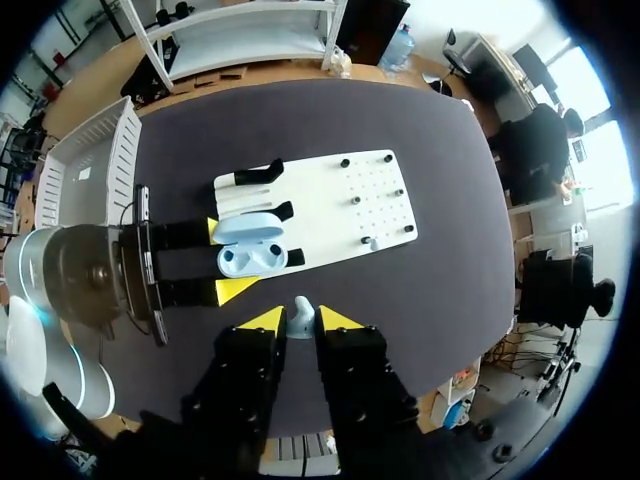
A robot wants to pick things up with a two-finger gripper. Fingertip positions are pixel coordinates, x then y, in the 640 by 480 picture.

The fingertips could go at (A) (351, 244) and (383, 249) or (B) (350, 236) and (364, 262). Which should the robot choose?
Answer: A

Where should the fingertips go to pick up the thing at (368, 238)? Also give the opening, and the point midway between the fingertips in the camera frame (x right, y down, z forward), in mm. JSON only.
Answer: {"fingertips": [[358, 249], [376, 237]], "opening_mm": 34, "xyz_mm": [86, 15, 295]}

